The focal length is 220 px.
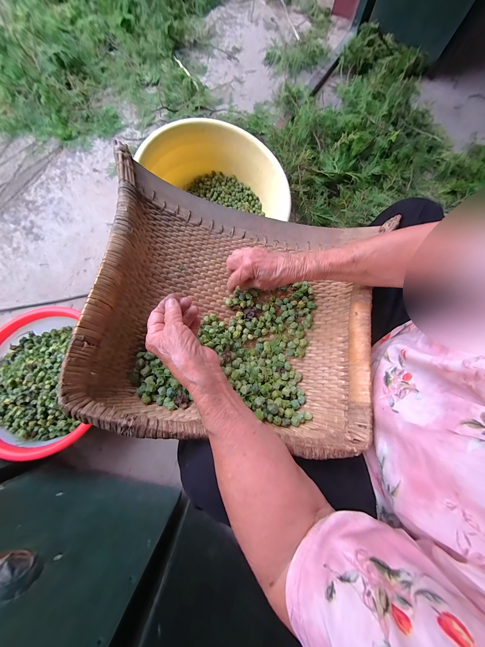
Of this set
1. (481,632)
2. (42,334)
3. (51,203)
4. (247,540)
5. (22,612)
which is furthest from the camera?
(51,203)

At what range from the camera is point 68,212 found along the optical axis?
0.80 m

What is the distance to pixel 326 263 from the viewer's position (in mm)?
318

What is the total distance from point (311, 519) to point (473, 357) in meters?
0.22

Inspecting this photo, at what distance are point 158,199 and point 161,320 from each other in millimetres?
256

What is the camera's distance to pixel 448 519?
6.71 inches

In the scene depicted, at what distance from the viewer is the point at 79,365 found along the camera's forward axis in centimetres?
24.3

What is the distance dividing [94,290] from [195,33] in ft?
4.96

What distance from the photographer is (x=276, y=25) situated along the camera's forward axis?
1053 mm

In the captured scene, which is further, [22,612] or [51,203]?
[51,203]

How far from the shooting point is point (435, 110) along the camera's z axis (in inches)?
40.45

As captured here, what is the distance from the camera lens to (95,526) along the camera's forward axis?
0.40 m

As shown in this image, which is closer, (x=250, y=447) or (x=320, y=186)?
(x=250, y=447)

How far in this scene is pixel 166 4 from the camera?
3.527 feet

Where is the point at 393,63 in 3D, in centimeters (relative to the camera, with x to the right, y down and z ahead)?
(65.1, -112.3, 93.1)

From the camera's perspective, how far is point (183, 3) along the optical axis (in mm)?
1050

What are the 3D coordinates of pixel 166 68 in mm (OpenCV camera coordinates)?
(-304, -1027, 869)

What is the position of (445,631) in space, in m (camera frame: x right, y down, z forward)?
(0.117, 0.178, 0.124)

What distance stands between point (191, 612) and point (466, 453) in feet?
1.61

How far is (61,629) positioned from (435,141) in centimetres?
170.1

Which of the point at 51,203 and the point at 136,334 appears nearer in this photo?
the point at 136,334

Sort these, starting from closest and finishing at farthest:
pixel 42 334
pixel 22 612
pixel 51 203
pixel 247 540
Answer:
pixel 247 540
pixel 22 612
pixel 42 334
pixel 51 203

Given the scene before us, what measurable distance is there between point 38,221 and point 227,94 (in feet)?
3.09
